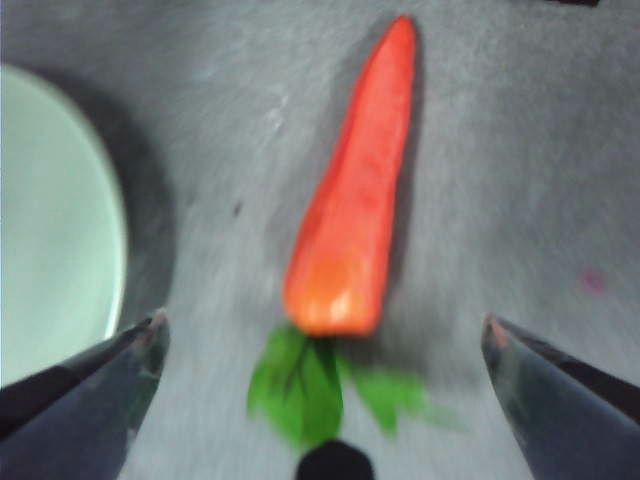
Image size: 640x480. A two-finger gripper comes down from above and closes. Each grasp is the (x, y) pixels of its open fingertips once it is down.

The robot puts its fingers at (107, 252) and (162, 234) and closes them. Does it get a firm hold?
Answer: Yes

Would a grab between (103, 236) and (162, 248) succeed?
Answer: Yes

